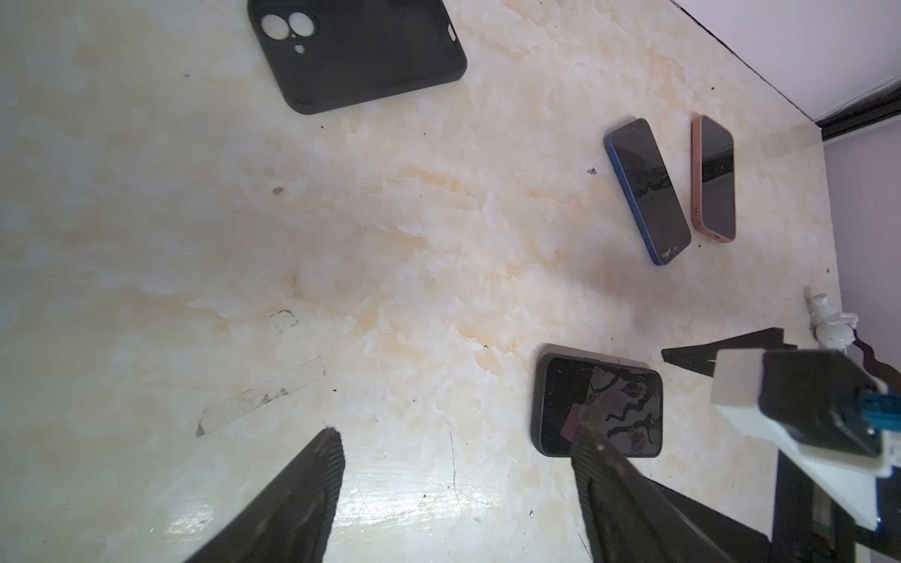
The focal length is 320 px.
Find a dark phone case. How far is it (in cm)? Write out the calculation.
Location: (380, 48)
Endpoints: (266, 57), (465, 57)
Span in pixels = 465 - 266 = 199 px
Physical span ≈ 15.2 cm
Distance = focal length * physical span / span in pixels = 320 * 15.2 / 199 = 24.4 cm
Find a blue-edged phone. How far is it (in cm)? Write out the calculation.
Location: (633, 151)
Endpoints: (623, 126), (674, 257)
Span in pixels = sqrt((674 - 623)^2 + (257 - 126)^2) = 141 px
Physical span ≈ 14.4 cm
Distance = focal length * physical span / span in pixels = 320 * 14.4 / 141 = 32.7 cm
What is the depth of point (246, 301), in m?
0.19
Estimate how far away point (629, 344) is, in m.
0.31
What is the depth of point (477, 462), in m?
0.23
